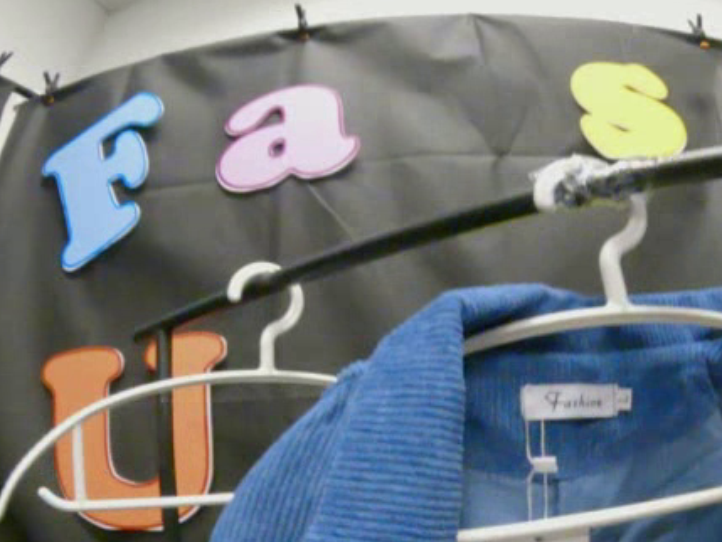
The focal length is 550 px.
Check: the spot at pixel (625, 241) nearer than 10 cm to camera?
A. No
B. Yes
A
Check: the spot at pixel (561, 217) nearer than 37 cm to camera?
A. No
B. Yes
A
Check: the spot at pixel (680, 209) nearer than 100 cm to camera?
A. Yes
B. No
A
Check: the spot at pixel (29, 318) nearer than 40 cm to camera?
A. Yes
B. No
B
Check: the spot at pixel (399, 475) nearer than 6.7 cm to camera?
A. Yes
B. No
B
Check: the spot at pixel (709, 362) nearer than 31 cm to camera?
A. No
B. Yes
B
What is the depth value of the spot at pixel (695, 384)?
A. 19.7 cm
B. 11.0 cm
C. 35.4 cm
A
